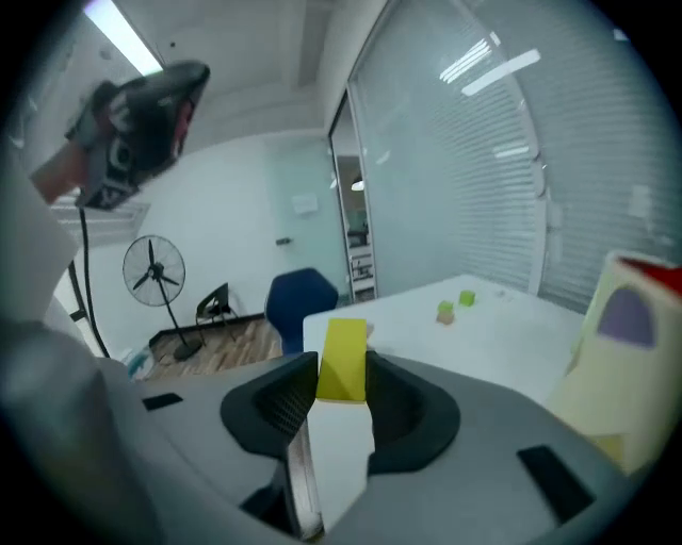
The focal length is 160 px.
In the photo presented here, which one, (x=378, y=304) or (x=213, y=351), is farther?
(x=213, y=351)

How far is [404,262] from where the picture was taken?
3.177 feet

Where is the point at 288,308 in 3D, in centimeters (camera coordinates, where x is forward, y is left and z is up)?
(92.8, 32.9, -21.6)

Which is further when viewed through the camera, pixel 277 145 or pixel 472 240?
pixel 277 145

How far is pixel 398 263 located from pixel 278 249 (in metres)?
1.56

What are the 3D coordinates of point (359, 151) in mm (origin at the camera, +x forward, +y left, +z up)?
(1142, -137, 998)

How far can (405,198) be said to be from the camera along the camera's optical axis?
0.82 meters

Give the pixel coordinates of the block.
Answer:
(344, 360)

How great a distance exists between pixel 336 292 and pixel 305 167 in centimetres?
178.6

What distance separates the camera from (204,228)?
65.85 inches

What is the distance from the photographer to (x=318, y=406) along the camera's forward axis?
0.604 ft

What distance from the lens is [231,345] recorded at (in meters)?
1.57

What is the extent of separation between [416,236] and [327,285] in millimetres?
603

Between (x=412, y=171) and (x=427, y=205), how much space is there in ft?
0.68

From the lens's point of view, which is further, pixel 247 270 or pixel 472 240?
pixel 247 270

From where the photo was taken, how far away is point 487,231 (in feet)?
1.44

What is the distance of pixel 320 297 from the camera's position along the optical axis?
3.285 feet

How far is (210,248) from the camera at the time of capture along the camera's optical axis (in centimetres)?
174.4
